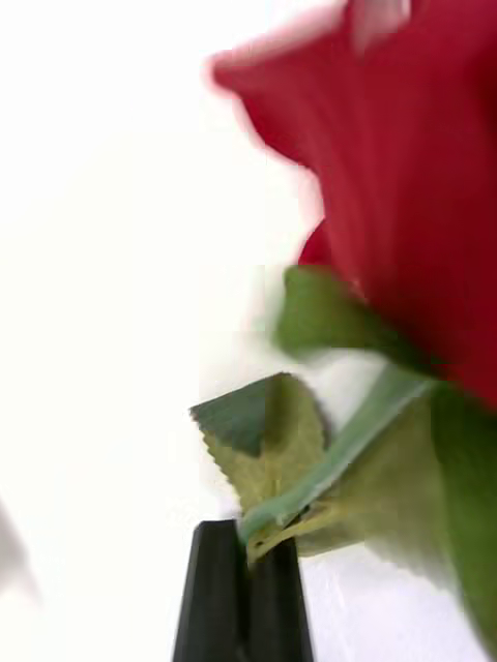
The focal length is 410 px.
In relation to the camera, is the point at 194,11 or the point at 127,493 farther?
the point at 127,493

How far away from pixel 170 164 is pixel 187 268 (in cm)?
2.6

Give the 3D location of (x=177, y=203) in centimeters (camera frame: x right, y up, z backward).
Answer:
(-1.7, 3.2, -10.1)

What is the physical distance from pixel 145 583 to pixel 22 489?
0.048 meters

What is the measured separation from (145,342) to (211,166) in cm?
4.8

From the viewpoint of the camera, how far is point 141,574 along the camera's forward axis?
0.402ft

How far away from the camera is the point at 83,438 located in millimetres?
117

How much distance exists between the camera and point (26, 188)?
10.7cm

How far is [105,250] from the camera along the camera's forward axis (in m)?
0.106

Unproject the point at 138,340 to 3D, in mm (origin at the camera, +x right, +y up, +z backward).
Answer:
(-29, -3, -109)

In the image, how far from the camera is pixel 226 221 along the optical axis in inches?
3.93

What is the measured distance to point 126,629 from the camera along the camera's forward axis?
0.127 m

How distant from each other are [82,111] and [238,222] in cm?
4.9

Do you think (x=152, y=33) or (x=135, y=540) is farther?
(x=135, y=540)

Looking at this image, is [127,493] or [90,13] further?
[127,493]

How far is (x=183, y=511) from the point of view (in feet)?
0.381

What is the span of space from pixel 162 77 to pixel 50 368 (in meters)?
0.082

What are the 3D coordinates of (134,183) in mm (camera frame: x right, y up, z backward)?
(-28, 37, -102)

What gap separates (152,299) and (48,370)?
3.9 centimetres

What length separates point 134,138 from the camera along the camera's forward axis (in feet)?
0.327

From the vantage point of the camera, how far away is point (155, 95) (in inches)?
3.82
